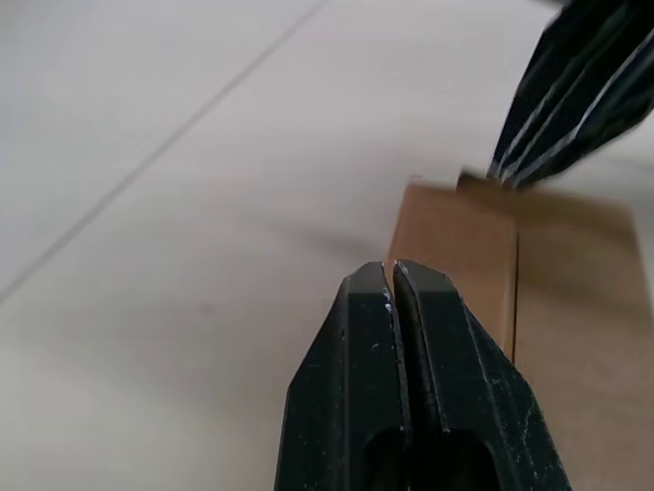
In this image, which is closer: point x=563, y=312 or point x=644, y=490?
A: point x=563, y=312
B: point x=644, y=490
B
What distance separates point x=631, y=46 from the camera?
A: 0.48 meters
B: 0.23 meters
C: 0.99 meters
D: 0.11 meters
D
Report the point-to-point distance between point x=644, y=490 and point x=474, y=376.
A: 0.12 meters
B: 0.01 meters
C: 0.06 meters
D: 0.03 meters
C
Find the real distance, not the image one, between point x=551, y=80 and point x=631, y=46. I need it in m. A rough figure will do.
0.02 meters
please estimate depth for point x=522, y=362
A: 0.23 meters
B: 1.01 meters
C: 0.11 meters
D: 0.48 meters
C
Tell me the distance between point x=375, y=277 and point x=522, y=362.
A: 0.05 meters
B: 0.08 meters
A
